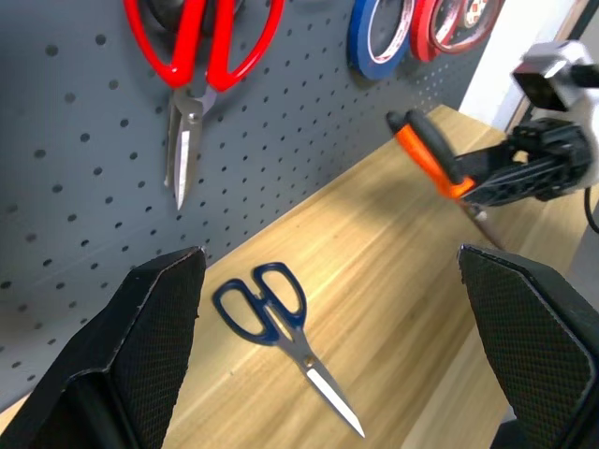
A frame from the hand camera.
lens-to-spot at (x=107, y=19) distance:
18.6 centimetres
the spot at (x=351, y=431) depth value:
27.7 centimetres
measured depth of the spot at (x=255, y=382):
29.8 centimetres
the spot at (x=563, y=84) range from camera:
25.4 centimetres
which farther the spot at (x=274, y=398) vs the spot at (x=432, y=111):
the spot at (x=432, y=111)
